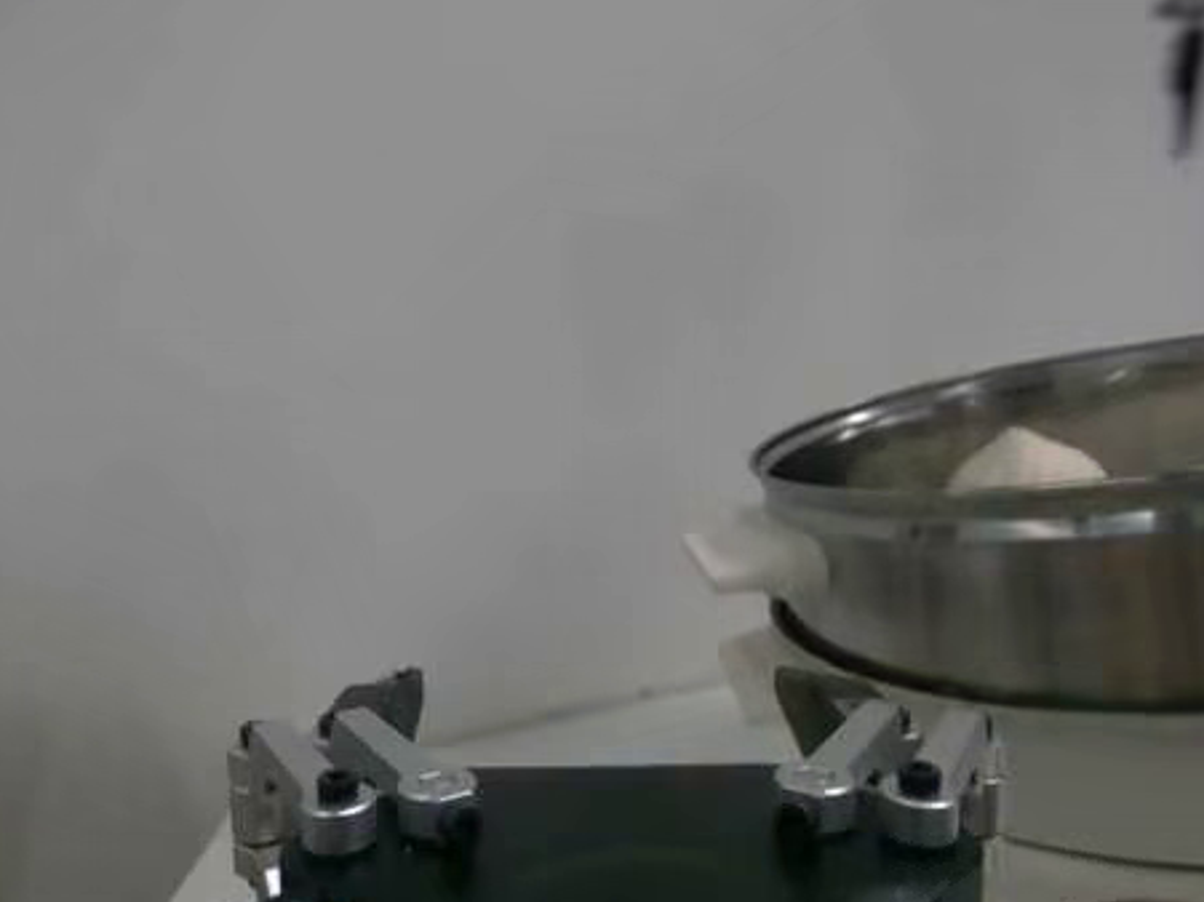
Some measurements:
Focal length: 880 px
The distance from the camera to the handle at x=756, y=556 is 35 cm.
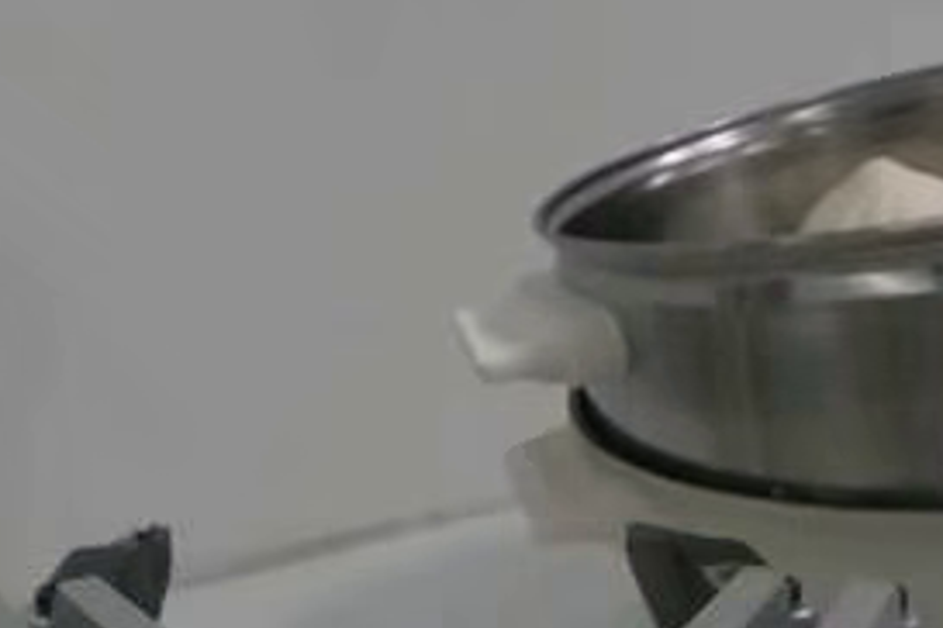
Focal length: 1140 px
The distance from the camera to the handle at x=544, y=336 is 36 cm.
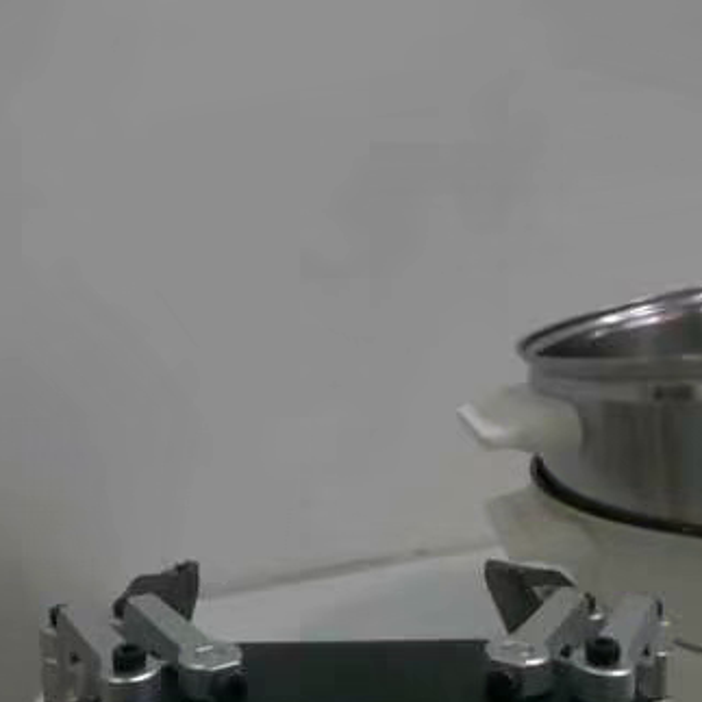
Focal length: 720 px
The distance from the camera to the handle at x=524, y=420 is 34 cm.
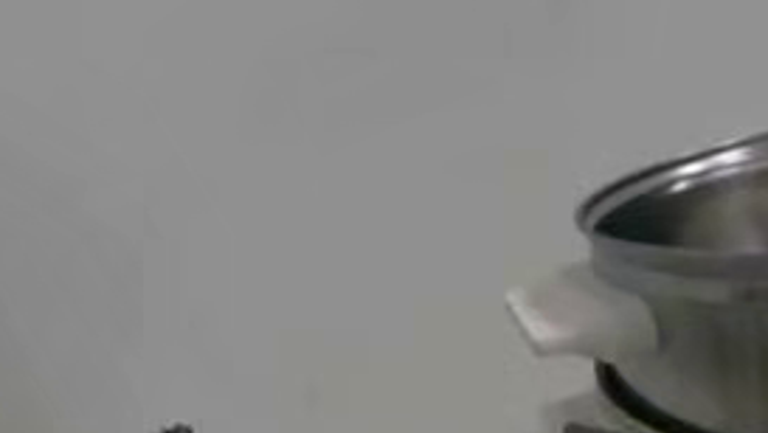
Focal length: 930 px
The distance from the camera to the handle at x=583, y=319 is 35 cm.
